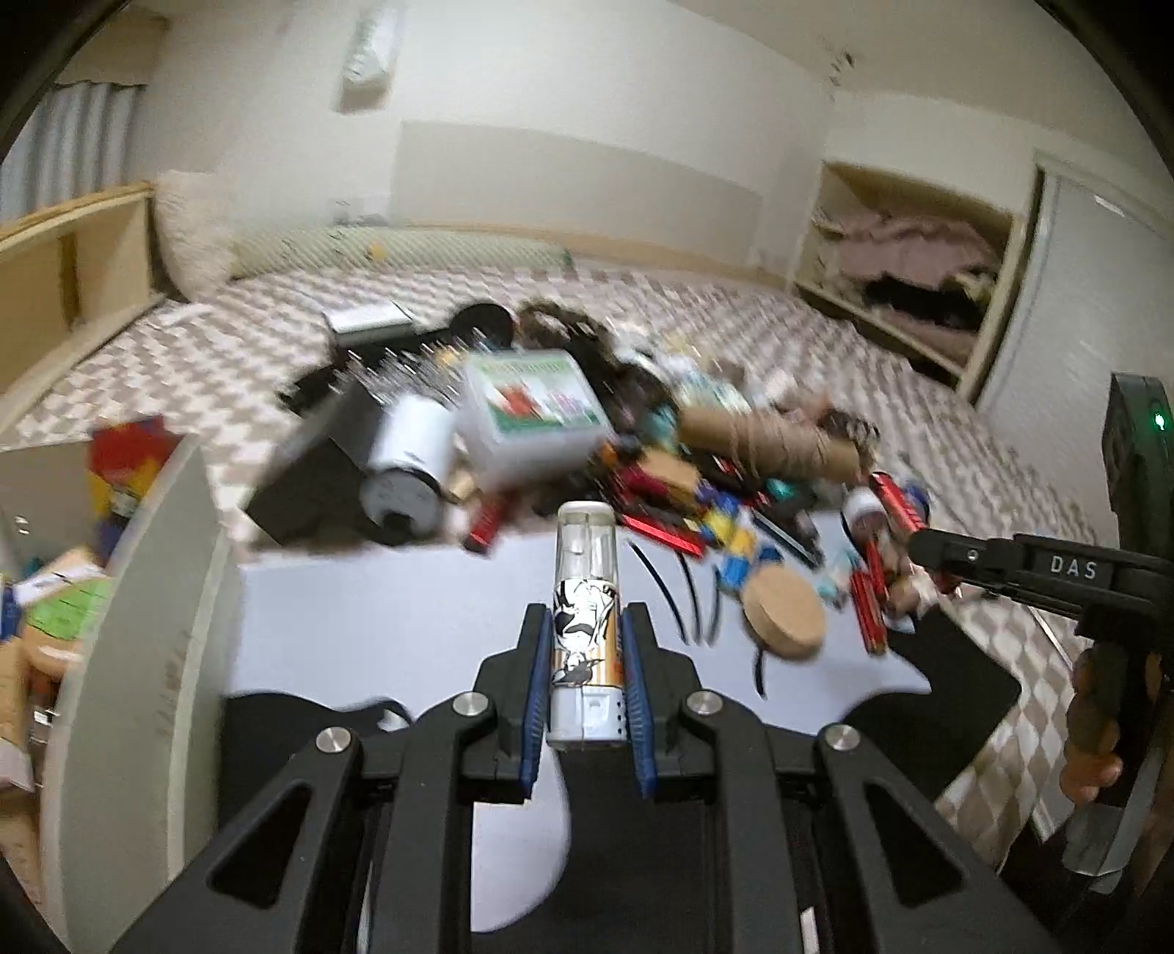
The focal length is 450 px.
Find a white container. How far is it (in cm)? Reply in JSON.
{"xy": [532, 415], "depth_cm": 32.2}
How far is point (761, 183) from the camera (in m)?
1.15
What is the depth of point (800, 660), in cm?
27.2
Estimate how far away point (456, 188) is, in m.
0.96
